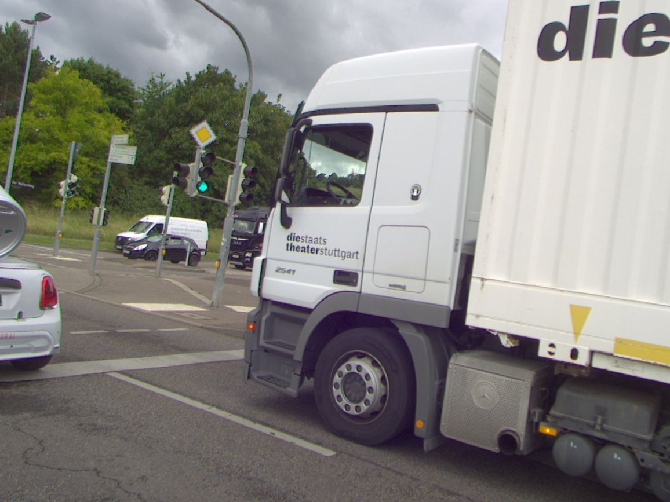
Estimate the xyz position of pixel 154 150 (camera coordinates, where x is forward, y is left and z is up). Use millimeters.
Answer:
(62093, 18879, 10155)

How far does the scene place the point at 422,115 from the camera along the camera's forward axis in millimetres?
4607

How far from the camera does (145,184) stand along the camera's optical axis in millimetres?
56636

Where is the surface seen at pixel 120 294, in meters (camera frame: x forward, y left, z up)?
(13.08, 4.73, -0.93)

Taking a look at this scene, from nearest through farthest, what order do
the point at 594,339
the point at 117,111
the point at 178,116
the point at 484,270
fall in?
the point at 594,339 < the point at 484,270 < the point at 178,116 < the point at 117,111

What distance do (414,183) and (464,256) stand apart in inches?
28.5

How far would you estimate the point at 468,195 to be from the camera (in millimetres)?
4298

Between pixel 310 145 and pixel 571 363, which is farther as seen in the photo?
pixel 310 145

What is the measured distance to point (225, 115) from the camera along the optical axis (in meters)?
57.0

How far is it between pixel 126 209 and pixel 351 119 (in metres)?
51.3

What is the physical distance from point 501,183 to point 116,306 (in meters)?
8.88

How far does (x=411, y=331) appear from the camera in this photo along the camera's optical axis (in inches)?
204

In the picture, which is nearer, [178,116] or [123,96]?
[178,116]

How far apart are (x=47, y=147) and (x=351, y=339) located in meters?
49.7

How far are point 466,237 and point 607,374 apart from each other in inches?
52.9

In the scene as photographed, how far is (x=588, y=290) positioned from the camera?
371cm

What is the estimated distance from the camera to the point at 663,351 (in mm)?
3432

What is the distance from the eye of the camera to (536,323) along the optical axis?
3.88m

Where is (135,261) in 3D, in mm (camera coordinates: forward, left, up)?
(25642, 8593, -439)

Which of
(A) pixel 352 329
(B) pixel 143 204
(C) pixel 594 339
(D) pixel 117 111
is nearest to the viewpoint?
(C) pixel 594 339

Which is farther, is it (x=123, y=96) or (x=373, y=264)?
(x=123, y=96)

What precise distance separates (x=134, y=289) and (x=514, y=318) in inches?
480

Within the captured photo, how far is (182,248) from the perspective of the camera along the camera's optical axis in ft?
97.4
